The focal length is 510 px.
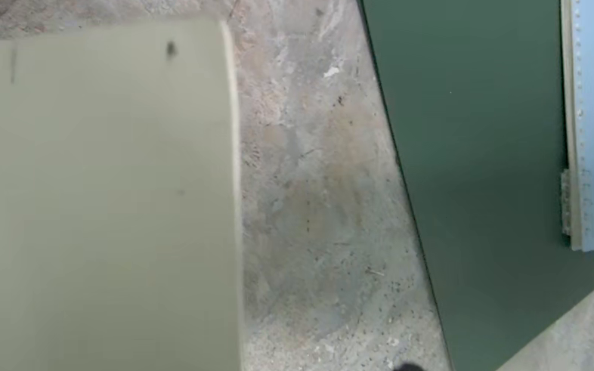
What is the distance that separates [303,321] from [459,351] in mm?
123

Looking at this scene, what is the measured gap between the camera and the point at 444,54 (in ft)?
1.171

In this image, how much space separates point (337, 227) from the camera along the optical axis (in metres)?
0.325

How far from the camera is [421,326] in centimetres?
37.3

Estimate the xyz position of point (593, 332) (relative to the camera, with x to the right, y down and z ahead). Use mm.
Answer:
(206, 94, 478)

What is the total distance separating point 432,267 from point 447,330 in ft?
0.134

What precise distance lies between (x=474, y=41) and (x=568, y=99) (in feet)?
0.308

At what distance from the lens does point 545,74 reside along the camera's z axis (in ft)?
1.365

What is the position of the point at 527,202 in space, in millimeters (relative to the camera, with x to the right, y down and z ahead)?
(148, 6, 416)

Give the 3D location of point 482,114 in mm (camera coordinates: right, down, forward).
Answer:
(115, -47, 383)

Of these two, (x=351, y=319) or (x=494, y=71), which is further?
(x=494, y=71)

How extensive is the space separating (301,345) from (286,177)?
8.9cm

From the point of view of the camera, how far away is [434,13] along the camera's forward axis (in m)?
0.347

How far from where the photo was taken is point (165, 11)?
0.794ft

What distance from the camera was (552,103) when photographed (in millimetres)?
424

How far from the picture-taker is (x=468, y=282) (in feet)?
1.282

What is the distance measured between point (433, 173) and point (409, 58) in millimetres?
70

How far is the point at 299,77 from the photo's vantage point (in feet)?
0.972

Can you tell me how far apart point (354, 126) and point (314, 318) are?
106mm
